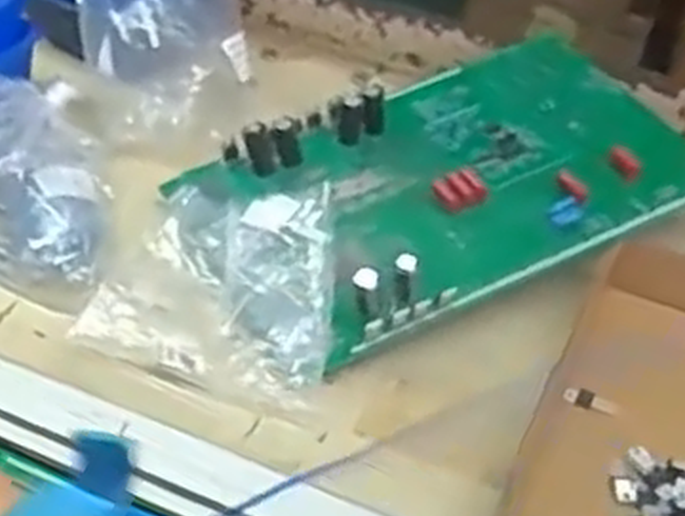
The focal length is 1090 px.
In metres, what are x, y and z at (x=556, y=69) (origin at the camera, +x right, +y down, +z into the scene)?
(0.148, -0.130, 0.780)

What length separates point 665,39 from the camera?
282.8cm

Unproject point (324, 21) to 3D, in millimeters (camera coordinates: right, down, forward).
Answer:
(-15, -186, 876)

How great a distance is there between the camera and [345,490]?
1.776 ft

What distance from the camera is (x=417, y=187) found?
693 mm

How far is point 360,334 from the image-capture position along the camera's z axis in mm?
610

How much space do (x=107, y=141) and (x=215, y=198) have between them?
9.7cm

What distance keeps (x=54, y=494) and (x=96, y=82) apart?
510 mm

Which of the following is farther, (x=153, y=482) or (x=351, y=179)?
(x=351, y=179)

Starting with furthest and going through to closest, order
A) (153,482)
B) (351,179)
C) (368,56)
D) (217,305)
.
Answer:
(368,56), (351,179), (217,305), (153,482)

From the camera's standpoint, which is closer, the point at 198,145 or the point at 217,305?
the point at 217,305

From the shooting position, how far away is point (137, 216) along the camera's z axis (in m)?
0.707

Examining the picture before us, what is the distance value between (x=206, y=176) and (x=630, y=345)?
28.2cm

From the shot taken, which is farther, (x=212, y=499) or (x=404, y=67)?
(x=404, y=67)

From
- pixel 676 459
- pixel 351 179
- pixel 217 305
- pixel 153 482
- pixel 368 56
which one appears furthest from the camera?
pixel 368 56

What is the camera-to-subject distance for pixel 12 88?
694 mm

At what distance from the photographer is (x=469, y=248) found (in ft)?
2.185

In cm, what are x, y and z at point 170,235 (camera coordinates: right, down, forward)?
(-10.6, -1.4, 66.6)

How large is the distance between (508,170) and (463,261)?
0.267 ft

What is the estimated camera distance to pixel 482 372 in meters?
0.621

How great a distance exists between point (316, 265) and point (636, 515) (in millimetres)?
215

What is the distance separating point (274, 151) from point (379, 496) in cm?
26.6

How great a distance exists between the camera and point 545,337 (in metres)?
0.629
